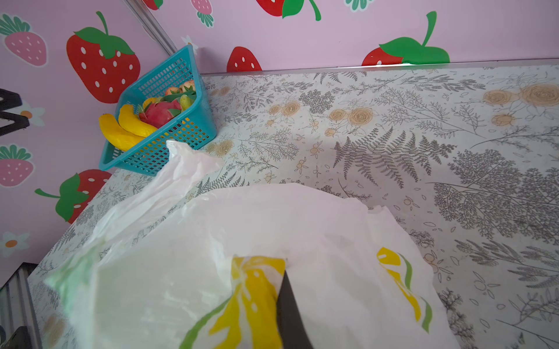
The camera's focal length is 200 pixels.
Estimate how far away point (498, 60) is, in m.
0.311
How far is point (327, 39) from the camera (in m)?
0.425
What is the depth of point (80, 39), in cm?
53.3
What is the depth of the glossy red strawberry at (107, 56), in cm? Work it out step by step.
True span ≈ 16.5 cm
Edges: (81, 79), (125, 41)
Span in the image = sqrt((125 - 81)^2 + (79 - 41)^2) = 58 px
Depth = focal length * true span / span in the image = 200 * 16.5 / 58 = 56.9 cm
